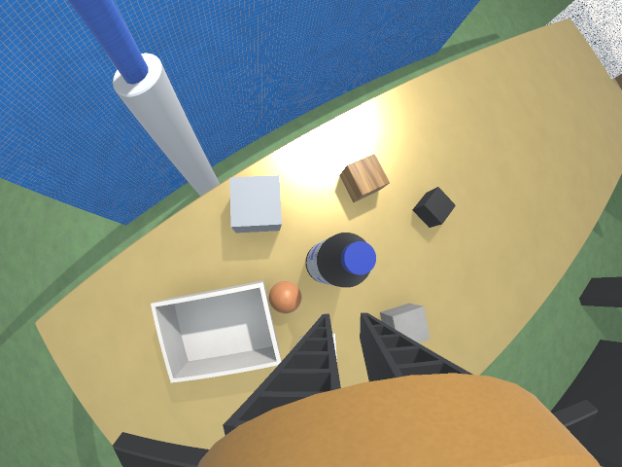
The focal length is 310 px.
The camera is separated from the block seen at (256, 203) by 37.1 centimetres.
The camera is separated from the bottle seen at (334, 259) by 29.9 centimetres.
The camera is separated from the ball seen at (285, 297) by 38.1 centimetres.
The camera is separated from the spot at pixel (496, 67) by 54.0 centimetres.
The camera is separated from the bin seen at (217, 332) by 40.1 centimetres.
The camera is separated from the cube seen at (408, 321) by 39.3 centimetres.
